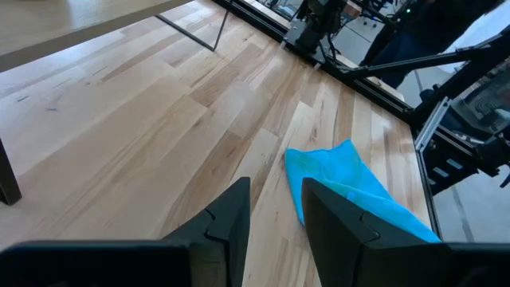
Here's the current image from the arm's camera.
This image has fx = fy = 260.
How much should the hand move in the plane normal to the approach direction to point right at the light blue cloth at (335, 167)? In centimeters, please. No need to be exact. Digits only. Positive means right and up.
(+12, -13)
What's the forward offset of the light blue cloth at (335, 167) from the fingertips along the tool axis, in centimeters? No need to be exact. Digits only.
31
